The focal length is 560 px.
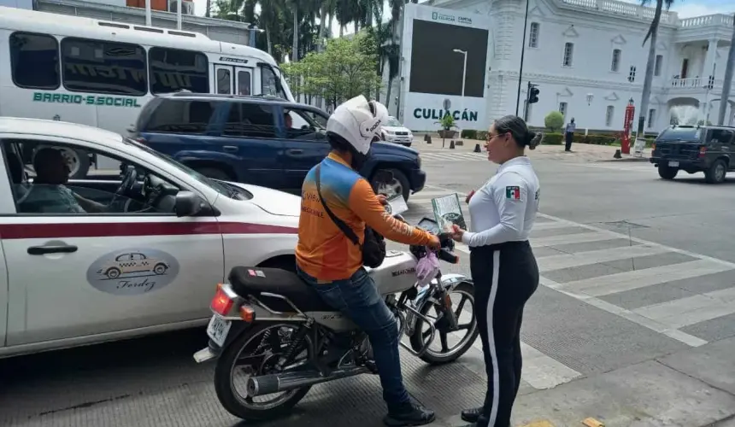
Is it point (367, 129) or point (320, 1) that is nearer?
point (367, 129)

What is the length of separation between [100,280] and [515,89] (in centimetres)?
4729

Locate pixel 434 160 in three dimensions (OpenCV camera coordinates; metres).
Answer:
(2.82, -2.24, 23.59)

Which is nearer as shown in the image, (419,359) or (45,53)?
(419,359)

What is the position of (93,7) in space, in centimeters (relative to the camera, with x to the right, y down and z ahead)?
(-998, -752, 2048)

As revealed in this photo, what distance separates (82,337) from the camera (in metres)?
3.56

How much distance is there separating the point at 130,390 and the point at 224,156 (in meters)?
5.71

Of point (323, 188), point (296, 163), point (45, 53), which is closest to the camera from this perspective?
point (323, 188)

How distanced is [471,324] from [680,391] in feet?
5.06

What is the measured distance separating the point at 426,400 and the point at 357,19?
49889 mm

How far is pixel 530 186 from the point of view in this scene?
9.68 feet

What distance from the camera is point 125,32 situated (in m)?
12.4

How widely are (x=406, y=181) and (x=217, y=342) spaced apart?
7.52m

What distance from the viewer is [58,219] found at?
11.2 ft

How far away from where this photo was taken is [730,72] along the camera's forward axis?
33875 millimetres

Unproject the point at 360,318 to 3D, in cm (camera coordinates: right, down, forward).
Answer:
(-4, 59, 316)

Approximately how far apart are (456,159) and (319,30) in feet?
122

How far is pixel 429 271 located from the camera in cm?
358

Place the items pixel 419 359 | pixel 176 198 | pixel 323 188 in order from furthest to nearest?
pixel 419 359
pixel 176 198
pixel 323 188

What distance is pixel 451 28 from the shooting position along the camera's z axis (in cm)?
4494

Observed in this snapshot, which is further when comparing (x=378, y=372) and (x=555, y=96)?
(x=555, y=96)

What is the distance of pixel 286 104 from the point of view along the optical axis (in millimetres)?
9492

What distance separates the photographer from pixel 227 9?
199 feet
